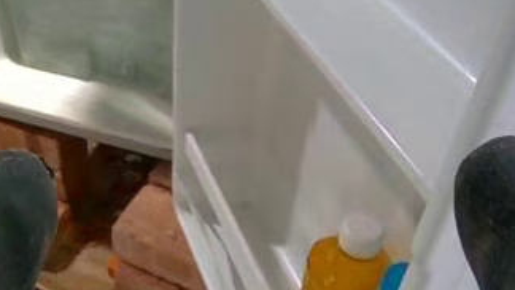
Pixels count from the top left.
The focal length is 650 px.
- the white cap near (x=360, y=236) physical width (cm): 3.1
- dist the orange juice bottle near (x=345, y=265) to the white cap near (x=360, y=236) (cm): 2.4
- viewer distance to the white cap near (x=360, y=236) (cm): 46.4
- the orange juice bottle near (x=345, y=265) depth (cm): 46.8
